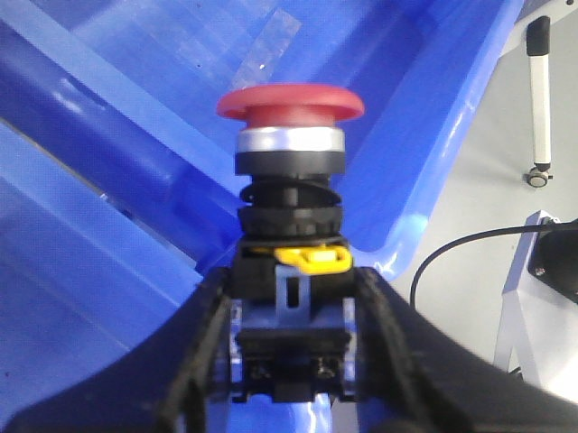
the red button actual length = 4 cm
